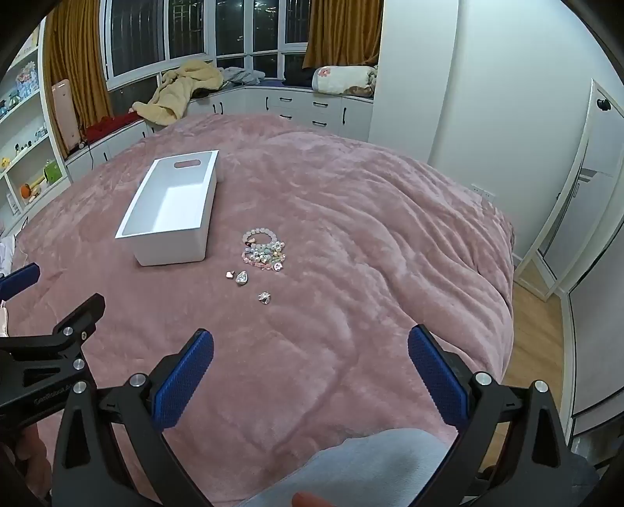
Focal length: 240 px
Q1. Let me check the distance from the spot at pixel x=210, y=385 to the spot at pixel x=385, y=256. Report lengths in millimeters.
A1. ~381 mm

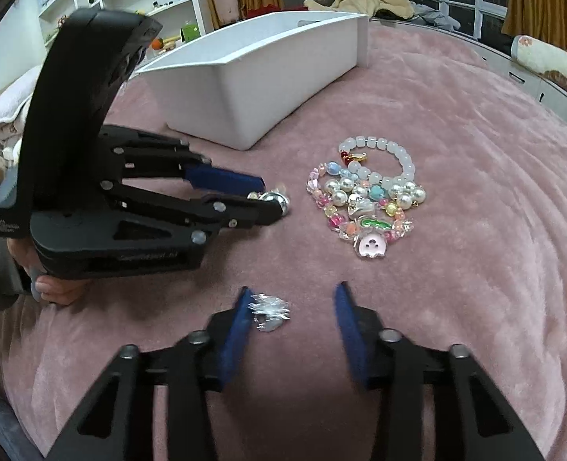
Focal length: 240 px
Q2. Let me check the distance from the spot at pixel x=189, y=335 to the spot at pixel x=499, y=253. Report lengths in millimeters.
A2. ~171 mm

